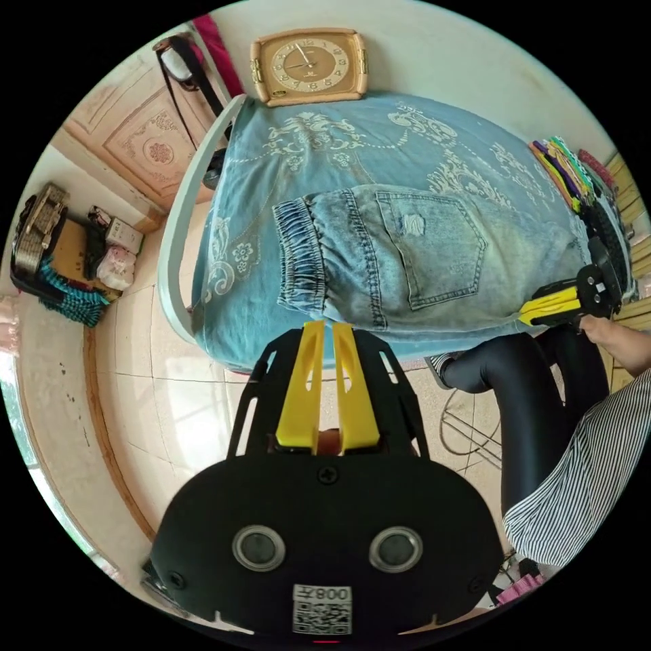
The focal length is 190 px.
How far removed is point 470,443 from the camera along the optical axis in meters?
0.82

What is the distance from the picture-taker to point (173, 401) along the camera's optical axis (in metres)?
0.84

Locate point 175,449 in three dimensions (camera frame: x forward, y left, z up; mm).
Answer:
(805, 951, -728)

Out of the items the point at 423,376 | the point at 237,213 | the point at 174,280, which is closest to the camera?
the point at 174,280

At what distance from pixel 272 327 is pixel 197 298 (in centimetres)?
17.0

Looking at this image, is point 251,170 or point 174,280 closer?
point 174,280

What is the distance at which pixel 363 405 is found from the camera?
0.07 meters

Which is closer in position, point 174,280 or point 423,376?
point 174,280

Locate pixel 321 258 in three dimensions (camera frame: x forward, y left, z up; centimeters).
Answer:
(25.6, 1.1, 10.1)

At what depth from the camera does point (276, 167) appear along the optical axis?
33.6cm

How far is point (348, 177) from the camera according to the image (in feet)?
1.09

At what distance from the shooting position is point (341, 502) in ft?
0.13

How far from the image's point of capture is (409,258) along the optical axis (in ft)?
0.88

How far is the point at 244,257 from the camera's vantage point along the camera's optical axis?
0.31 m

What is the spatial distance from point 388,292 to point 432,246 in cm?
12.3

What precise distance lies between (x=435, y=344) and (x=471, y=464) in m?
1.21

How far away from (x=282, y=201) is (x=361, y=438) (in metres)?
0.42

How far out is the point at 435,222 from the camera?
0.872 feet

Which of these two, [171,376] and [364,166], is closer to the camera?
[364,166]

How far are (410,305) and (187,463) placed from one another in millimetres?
1400

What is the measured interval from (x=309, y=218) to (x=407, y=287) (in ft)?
0.59

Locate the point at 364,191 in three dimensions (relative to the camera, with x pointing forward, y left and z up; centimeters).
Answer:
(25.6, -5.5, 22.4)

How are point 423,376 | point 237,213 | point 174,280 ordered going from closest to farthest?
1. point 174,280
2. point 237,213
3. point 423,376
